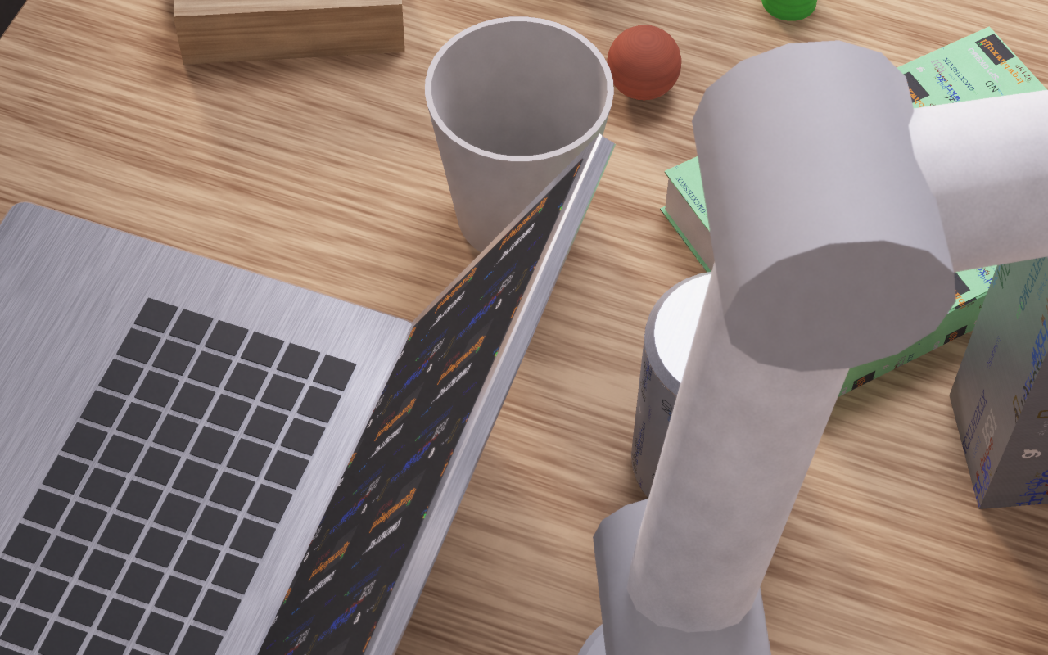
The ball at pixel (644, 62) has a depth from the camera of 102 centimeters.
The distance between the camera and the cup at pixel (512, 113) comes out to 99 centimeters.
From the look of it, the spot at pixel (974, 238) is 54 centimeters from the camera.
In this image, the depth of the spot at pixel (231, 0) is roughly 103 centimeters.
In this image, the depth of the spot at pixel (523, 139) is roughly 100 centimeters.
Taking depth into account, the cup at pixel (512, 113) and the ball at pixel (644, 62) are 8 centimeters apart.
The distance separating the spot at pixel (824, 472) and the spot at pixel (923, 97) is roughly 22 centimeters.
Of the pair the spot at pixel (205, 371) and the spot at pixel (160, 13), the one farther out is the spot at pixel (160, 13).
